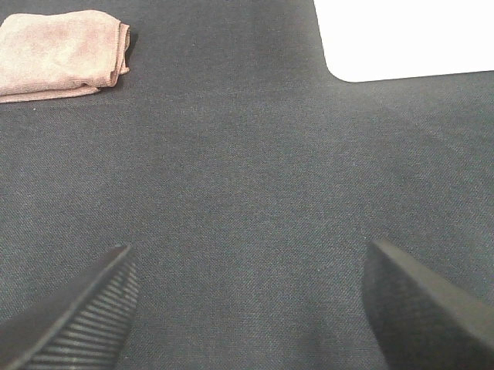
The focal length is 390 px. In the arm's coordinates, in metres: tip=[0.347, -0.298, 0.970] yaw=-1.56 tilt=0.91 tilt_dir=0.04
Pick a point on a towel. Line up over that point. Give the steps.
Towel: pixel (60, 55)
Going straight down, the gripper lands at: (253, 356)
Gap right in the image ≈ -0.224 m
Gap up in the image ≈ 0.327 m
Image right, in the arm's axes = (cos(yaw), sin(yaw)) = (cos(-1.56), sin(-1.56)) = (0.011, -1.000)
Image up, in the arm's axes = (-sin(yaw), cos(yaw)) = (1.000, 0.011)
Move = gap right · image right + gap up · image up = -0.224 · (0.011, -1.000) + 0.327 · (1.000, 0.011) = (0.325, 0.228) m
Goal = tip + move = (0.347, -0.298) + (0.325, 0.228) = (0.672, -0.070) m
Distance to move = √(0.325² + 0.228²) = 0.397 m
Lined up before moving (within 0.02 m)? 0.397 ≥ 0.02, so no
